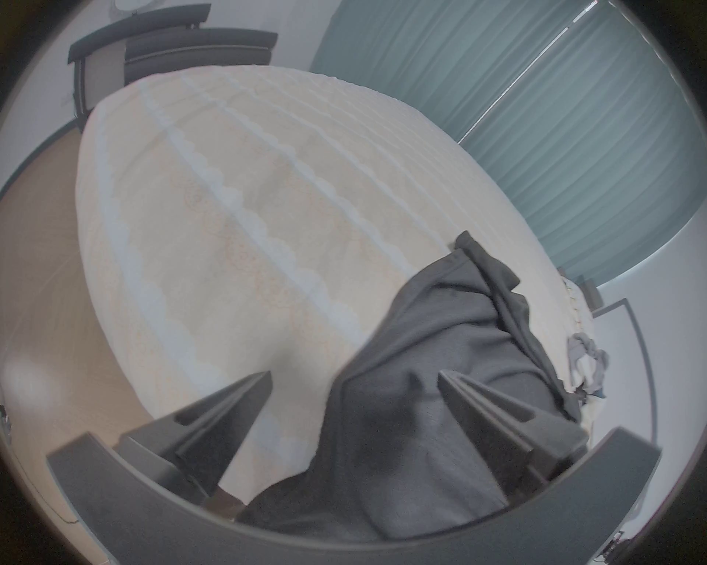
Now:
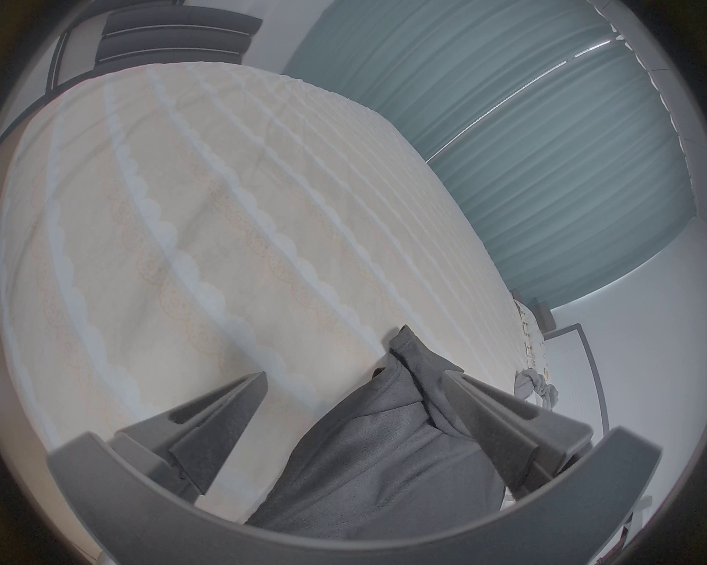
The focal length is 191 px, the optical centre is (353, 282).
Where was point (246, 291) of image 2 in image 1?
[348, 187]
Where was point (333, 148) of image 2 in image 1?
[380, 123]
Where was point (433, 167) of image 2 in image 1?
[466, 148]
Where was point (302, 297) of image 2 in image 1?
[386, 200]
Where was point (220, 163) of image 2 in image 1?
[308, 122]
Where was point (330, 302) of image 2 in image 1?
[405, 208]
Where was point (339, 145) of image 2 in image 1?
[383, 121]
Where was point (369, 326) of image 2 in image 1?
[436, 232]
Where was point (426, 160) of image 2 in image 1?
[458, 142]
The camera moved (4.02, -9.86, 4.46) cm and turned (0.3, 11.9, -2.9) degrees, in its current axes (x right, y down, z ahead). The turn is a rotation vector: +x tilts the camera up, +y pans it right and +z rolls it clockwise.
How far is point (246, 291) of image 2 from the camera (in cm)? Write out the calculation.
In image 1: (348, 187)
Lens distortion: too large to triangulate
Depth by eye ≈ 12.6 cm
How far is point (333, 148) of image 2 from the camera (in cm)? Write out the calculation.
In image 1: (380, 123)
Lens distortion: too large to triangulate
Depth by eye ≈ 29.9 cm
